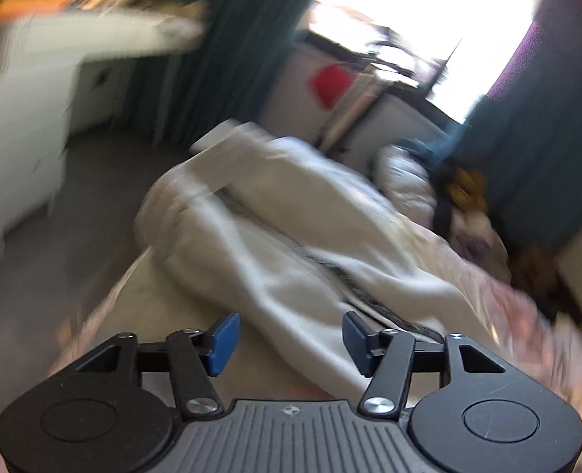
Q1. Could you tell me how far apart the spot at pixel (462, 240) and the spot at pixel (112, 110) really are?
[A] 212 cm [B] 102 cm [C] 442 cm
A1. [A] 212 cm

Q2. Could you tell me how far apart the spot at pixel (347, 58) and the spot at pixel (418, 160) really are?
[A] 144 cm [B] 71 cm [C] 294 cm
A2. [B] 71 cm

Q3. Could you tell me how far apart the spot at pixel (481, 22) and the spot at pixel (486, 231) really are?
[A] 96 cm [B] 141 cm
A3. [B] 141 cm

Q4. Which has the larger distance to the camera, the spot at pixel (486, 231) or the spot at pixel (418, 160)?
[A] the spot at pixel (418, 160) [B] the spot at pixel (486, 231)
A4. [A] the spot at pixel (418, 160)

